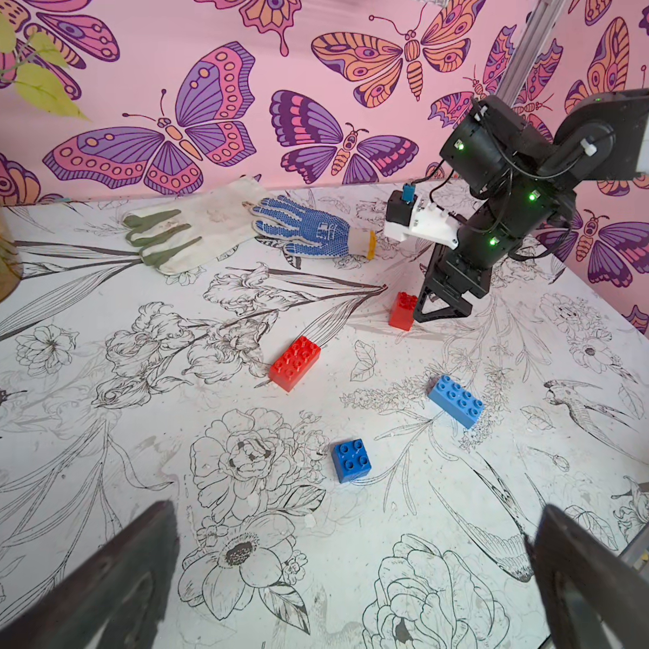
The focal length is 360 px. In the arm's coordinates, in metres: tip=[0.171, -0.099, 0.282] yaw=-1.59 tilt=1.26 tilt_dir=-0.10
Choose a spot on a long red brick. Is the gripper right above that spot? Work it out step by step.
Long red brick: pixel (294, 363)
Spot straight below the gripper: (277, 644)
Error right in the image ≈ -0.021 m, after correcting for the viewing angle (in raw pixels, the point is right of the landing spot)
Error up in the image ≈ 0.239 m
Image right, in the arm's axes = (cos(yaw), sin(yaw)) = (cos(-1.59), sin(-1.59)) = (-0.019, -1.000)
Image up, in the arm's axes = (-sin(yaw), cos(yaw)) = (1.000, -0.019)
Move = error right * image right + error up * image up = -0.021 * (-0.019, -1.000) + 0.239 * (1.000, -0.019) = (0.239, 0.016) m
New position = tip + move = (0.171, -0.099) + (0.239, 0.016) = (0.410, -0.083) m
Distance to move = sqrt(0.239^2 + 0.016^2) = 0.240 m
Lined up (within 0.02 m)? 0.240 >= 0.02, so no
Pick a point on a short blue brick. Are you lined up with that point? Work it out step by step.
Short blue brick: pixel (353, 462)
Spot straight below the gripper: (277, 644)
Error right in the image ≈ 0.054 m
Error up in the image ≈ 0.137 m
Image right, in the arm's axes = (cos(yaw), sin(yaw)) = (cos(-1.59), sin(-1.59)) = (-0.019, -1.000)
Image up, in the arm's axes = (-sin(yaw), cos(yaw)) = (1.000, -0.019)
Move = error right * image right + error up * image up = 0.054 * (-0.019, -1.000) + 0.137 * (1.000, -0.019) = (0.136, -0.057) m
New position = tip + move = (0.171, -0.099) + (0.136, -0.057) = (0.307, -0.156) m
Distance to move = sqrt(0.136^2 + (-0.057)^2) = 0.147 m
Lined up (within 0.02 m)? 0.147 >= 0.02, so no
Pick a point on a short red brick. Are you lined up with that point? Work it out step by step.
Short red brick: pixel (403, 310)
Spot straight below the gripper: (277, 644)
Error right in the image ≈ 0.124 m
Error up in the image ≈ 0.352 m
Image right, in the arm's axes = (cos(yaw), sin(yaw)) = (cos(-1.59), sin(-1.59)) = (-0.019, -1.000)
Image up, in the arm's axes = (-sin(yaw), cos(yaw)) = (1.000, -0.019)
Move = error right * image right + error up * image up = 0.124 * (-0.019, -1.000) + 0.352 * (1.000, -0.019) = (0.350, -0.131) m
New position = tip + move = (0.171, -0.099) + (0.350, -0.131) = (0.521, -0.230) m
Distance to move = sqrt(0.350^2 + (-0.131)^2) = 0.374 m
Lined up (within 0.02 m)? 0.374 >= 0.02, so no
